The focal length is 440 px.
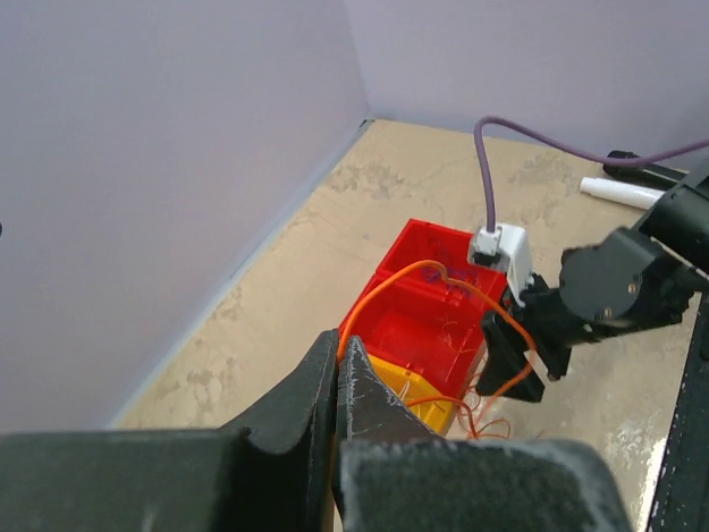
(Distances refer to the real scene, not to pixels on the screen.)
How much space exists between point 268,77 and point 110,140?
31.4 cm

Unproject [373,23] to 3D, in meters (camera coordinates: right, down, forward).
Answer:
(0.040, -0.501, 0.910)

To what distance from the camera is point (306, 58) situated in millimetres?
875

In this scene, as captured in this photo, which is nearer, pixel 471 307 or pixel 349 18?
pixel 471 307

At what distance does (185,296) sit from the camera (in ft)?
2.605

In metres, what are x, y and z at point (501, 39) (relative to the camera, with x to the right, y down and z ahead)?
(0.266, -0.409, 0.787)

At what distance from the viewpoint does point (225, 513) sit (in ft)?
0.124

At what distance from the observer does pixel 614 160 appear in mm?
732

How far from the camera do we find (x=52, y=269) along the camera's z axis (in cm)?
60.6

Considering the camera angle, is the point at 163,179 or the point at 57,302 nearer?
the point at 57,302

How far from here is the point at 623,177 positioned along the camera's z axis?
748 millimetres

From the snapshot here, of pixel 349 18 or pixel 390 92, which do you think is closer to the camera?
pixel 349 18

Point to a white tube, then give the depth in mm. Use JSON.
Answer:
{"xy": [618, 192], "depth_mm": 714}

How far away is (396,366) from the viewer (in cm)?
56.7

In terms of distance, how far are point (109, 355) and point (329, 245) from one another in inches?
16.16

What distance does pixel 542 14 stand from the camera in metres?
0.721

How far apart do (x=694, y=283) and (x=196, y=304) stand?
0.735 meters

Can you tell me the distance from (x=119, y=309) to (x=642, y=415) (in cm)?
75.4

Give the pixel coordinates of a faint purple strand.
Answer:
[458,273]

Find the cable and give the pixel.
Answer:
(380, 287)
